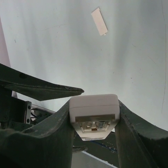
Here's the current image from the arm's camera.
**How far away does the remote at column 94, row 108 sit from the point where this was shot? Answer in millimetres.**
102 millimeters

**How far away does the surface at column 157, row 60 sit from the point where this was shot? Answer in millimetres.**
307 millimeters

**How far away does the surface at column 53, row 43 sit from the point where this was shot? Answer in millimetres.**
500 millimeters

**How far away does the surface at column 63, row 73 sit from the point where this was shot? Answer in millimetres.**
510 millimeters

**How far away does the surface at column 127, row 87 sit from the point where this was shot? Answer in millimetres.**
370 millimeters

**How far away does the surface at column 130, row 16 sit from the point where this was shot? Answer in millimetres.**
319 millimeters

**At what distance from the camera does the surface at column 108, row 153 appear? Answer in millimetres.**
470 millimeters

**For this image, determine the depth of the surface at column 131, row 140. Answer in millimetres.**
69 millimeters

